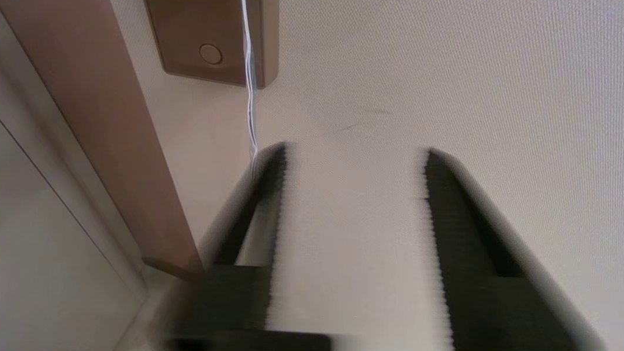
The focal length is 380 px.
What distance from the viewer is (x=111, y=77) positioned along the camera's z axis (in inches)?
20.82

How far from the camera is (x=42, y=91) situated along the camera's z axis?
22.94 inches

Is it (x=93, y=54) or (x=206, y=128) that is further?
(x=93, y=54)

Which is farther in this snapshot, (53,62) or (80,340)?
(80,340)

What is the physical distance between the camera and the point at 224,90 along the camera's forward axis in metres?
0.261

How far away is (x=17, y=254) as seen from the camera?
0.575 m

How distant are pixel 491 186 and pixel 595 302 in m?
0.203

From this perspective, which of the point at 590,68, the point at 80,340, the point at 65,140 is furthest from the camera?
the point at 80,340

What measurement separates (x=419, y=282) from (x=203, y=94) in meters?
0.300

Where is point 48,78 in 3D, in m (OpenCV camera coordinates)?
(-0.401, -0.148, 0.571)

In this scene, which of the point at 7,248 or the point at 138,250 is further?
the point at 138,250

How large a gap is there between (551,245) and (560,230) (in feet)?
0.081

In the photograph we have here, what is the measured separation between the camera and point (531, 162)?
253 mm

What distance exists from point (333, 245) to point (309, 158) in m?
0.132

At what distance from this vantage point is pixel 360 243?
1.239 feet

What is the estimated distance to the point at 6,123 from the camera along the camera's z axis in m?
0.500

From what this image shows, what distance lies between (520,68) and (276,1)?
0.460 ft

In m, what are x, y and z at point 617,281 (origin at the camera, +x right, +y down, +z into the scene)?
(0.281, 0.098, 0.335)

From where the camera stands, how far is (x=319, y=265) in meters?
0.437

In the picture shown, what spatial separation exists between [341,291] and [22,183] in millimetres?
484

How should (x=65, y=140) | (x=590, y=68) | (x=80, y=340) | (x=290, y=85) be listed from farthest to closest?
(x=80, y=340), (x=65, y=140), (x=290, y=85), (x=590, y=68)

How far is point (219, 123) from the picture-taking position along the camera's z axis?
0.945ft

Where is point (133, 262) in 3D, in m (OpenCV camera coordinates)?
(-0.433, 0.211, 0.908)
